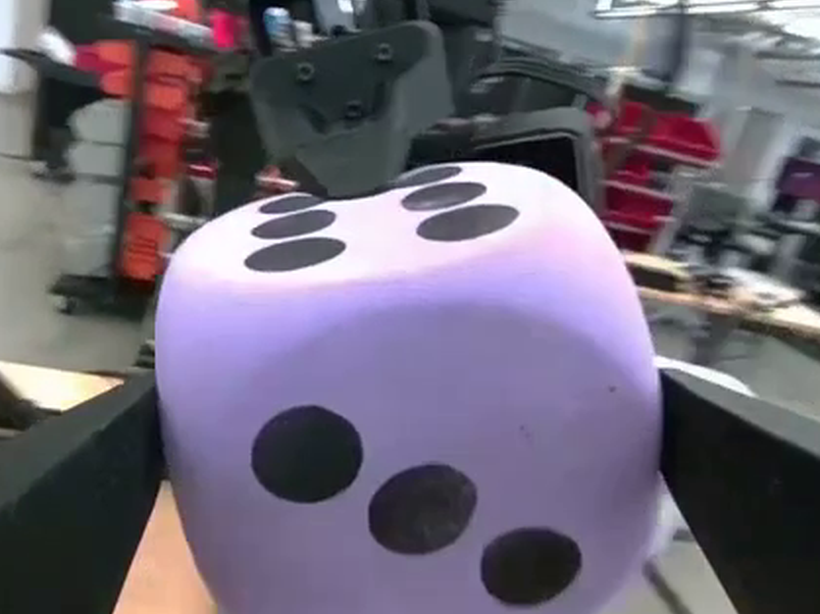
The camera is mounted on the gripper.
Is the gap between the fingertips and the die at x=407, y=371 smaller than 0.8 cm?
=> nope
